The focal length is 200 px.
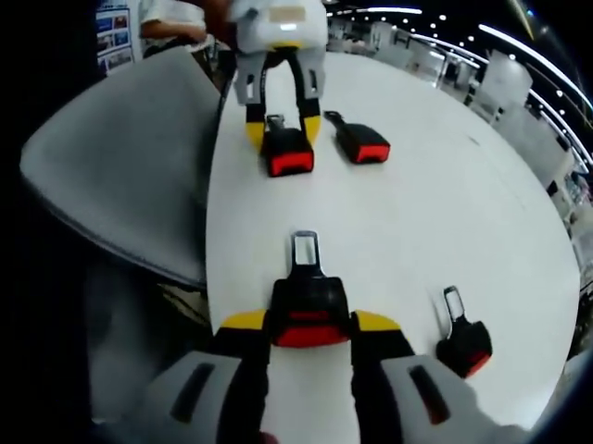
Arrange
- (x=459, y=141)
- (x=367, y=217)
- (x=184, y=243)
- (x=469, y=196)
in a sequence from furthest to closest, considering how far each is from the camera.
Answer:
1. (x=459, y=141)
2. (x=469, y=196)
3. (x=367, y=217)
4. (x=184, y=243)

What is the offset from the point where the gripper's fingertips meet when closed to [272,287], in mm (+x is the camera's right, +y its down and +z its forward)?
(-27, -14, 20)

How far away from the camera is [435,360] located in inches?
1.90

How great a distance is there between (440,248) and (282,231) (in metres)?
0.17

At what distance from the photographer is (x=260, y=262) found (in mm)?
157

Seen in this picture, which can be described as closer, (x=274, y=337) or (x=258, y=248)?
(x=274, y=337)

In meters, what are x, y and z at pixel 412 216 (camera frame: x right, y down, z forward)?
(0.120, -0.010, 0.190)

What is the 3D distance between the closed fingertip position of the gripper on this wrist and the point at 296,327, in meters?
0.02

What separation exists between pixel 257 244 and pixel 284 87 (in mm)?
445

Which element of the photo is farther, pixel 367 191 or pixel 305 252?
pixel 367 191

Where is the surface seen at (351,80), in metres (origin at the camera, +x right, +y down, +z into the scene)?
(0.158, -0.472, 0.494)

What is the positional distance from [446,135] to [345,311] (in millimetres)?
461

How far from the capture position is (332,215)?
18.6cm

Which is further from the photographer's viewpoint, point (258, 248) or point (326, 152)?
point (326, 152)

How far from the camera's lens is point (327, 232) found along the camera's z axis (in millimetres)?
176

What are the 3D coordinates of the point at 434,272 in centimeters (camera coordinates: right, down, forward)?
(12.6, 4.5, 15.5)

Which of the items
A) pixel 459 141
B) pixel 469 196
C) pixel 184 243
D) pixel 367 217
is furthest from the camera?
pixel 459 141

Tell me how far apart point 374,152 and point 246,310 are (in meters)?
0.21

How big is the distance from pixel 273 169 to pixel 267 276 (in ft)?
0.37

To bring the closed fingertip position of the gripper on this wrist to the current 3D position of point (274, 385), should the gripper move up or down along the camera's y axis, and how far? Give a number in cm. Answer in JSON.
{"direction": "down", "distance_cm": 5.1}

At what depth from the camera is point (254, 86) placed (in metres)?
0.16

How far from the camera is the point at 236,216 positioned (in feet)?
0.59

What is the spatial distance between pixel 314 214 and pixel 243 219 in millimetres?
68

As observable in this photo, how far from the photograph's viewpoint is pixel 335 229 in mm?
177

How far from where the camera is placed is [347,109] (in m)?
0.34

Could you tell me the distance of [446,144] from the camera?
0.30m

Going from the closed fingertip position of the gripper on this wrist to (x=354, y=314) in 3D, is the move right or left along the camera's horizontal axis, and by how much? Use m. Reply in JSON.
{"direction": "right", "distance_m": 0.025}
